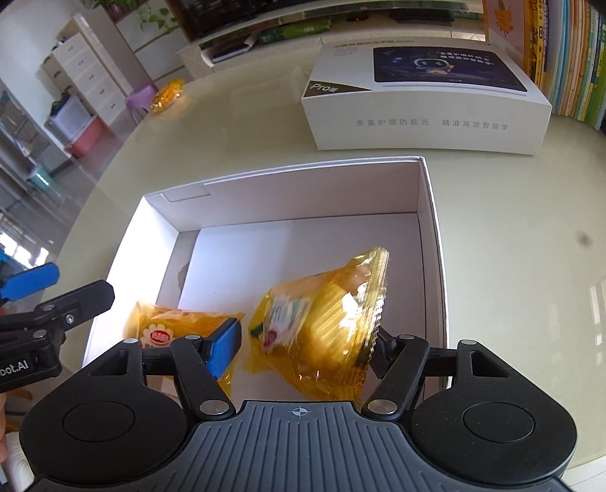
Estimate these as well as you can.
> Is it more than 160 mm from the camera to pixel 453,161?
yes
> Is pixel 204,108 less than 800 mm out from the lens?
yes
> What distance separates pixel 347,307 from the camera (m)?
about 0.10 m
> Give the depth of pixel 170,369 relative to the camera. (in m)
about 0.08 m
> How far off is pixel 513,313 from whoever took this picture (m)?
about 0.16 m
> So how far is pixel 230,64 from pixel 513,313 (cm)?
about 143 cm
